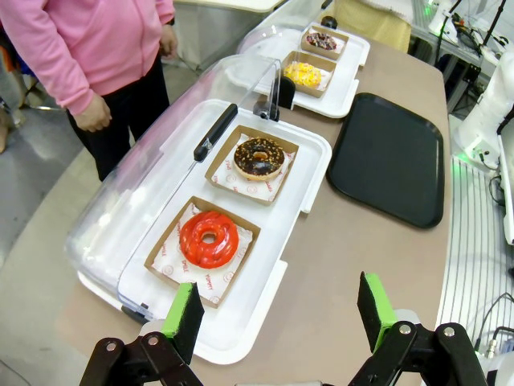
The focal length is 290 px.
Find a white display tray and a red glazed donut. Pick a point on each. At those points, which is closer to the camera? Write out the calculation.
White display tray: at (334, 104), depth ≈ 66.4 cm
Red glazed donut: at (206, 255), depth ≈ 41.8 cm
Compare the depths: 41.8 < 66.4
Answer: red glazed donut
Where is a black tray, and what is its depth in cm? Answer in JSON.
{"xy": [388, 161], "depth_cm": 59.3}
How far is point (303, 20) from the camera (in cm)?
67.2
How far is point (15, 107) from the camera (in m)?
1.882
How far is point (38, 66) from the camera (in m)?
0.485
